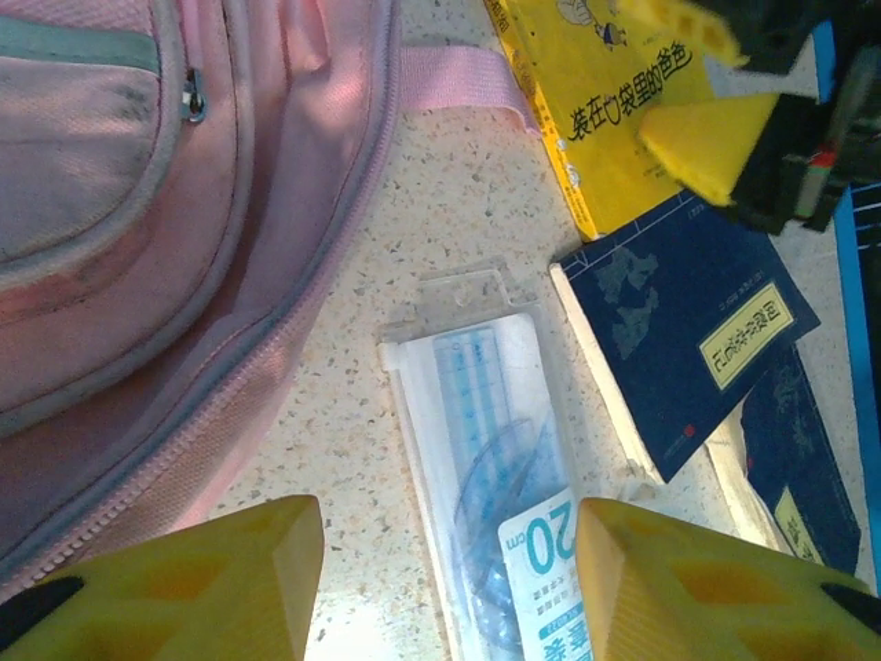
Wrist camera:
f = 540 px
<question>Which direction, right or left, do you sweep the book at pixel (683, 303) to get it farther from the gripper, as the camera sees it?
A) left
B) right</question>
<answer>B) right</answer>
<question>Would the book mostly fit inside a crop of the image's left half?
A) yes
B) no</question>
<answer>B) no</answer>
